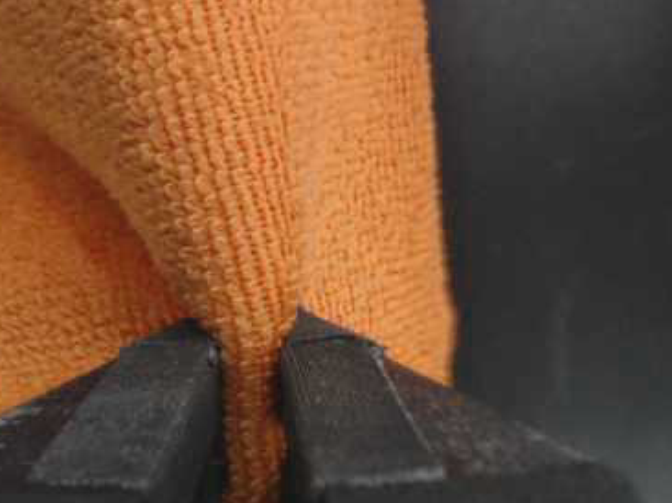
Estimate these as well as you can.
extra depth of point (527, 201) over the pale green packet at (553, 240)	No pale green packet in this image.
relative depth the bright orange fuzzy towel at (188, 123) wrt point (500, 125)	-10.5 cm.
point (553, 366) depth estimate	24.2 cm.
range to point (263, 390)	13.7 cm.
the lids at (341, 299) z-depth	No lids in this image.
